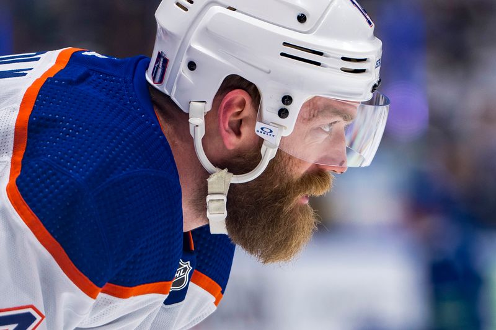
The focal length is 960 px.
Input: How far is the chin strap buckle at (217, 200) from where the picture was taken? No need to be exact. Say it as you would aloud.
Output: one hundred nine centimetres
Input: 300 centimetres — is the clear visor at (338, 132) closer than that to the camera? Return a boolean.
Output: true
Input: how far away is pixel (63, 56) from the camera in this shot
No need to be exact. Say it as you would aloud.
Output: one hundred five centimetres
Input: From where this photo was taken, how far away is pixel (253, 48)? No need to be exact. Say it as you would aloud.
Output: one hundred four centimetres
